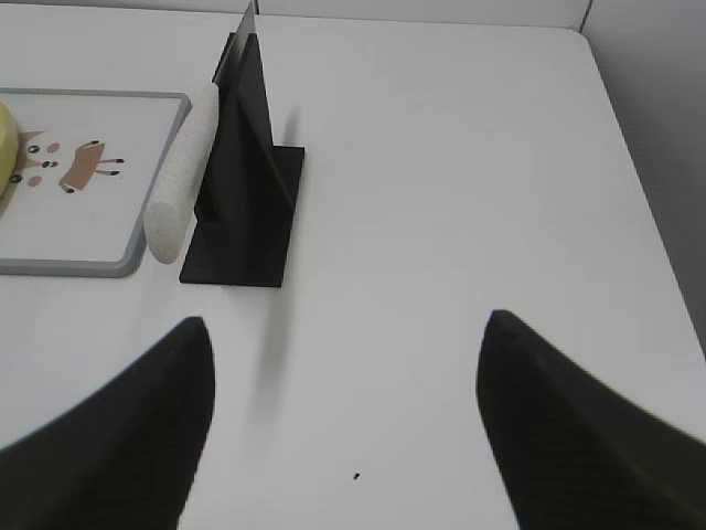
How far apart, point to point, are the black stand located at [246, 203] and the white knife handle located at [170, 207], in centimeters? Straight line: 14.3 centimeters.
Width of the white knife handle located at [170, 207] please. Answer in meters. 0.023 meters or so.
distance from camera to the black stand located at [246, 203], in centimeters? The black stand located at [246, 203] sits about 41.0 centimeters away.
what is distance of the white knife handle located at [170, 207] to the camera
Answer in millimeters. I'd say 268 millimeters.
